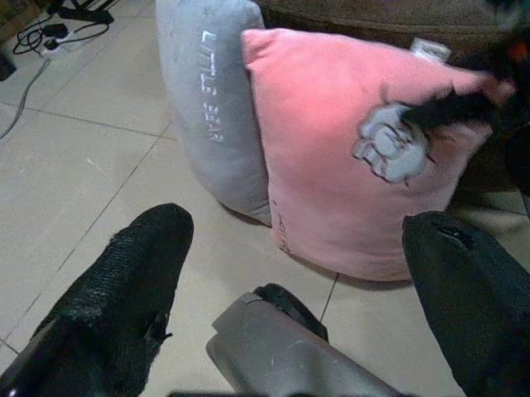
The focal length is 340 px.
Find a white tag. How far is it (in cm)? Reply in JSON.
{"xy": [433, 51], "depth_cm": 33.5}
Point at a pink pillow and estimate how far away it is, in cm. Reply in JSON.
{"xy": [350, 171], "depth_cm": 37.5}
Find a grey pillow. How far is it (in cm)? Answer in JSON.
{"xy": [207, 82], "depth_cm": 43.8}
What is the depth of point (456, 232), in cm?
7.9
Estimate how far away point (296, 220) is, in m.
0.495
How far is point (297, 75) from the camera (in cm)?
36.2
